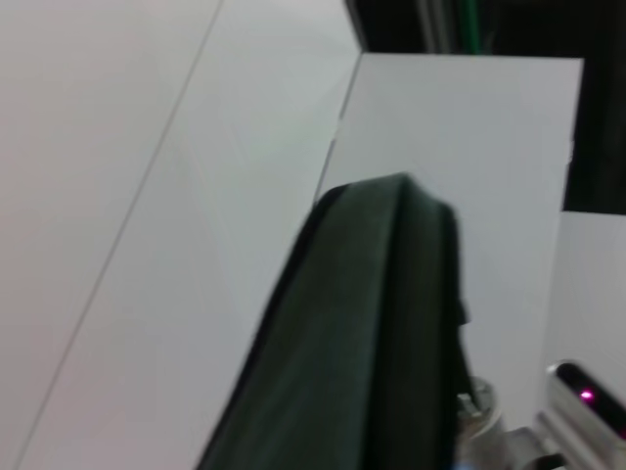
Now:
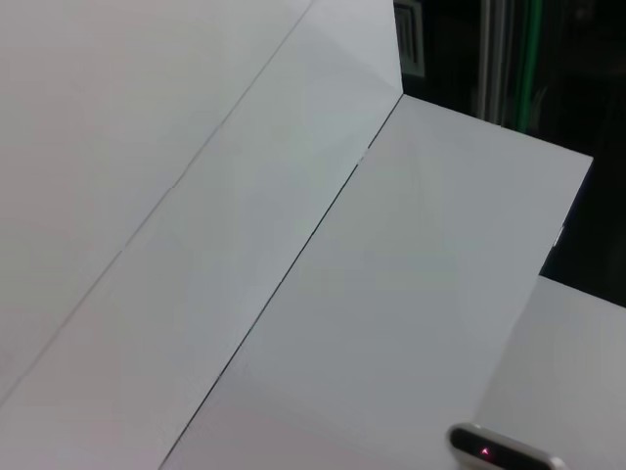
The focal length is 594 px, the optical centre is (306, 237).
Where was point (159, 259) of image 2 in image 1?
[144, 288]
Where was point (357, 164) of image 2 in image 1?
[334, 137]
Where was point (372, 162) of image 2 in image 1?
[348, 129]
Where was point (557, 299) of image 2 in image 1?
[576, 227]
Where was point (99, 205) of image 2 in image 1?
[50, 237]
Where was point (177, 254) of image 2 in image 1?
[163, 277]
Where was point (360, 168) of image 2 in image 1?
[338, 140]
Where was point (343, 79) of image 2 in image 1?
[294, 44]
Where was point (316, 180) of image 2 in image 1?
[295, 162]
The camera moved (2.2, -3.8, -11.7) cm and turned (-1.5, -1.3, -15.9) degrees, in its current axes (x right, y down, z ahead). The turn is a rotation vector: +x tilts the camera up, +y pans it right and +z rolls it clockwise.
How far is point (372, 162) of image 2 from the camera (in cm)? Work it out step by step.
Match in image 1: (348, 129)
Lens distortion: small
With the camera's turn undone = (348, 129) rotated by (1.5, 1.3, 15.9) degrees = (392, 130)
Disparity in y = 130 - 162 = -32 px
Pixels from centre = 130 - 237 = -107 px
Depth = (focal length * move down - pixels from centre * move ahead) / disparity = (594 * (-3.8) - (-107) * (-11.7)) / (-32) = (-2257.2 - 1251.9) / (-32) = -3509.1 / (-32) = 109.7 cm
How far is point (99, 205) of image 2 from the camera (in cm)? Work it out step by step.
Match in image 1: (50, 237)
Lens distortion: small
With the camera's turn undone = (50, 237) rotated by (1.5, 1.3, 15.9) degrees = (77, 154)
Disparity in y = 154 - 205 = -51 px
Pixels from centre = 154 - 237 = -83 px
Depth = (focal length * move down - pixels from centre * move ahead) / disparity = (594 * (-3.8) - (-83) * (-11.7)) / (-51) = (-2257.2 - 971.1) / (-51) = -3228.3 / (-51) = 63.3 cm
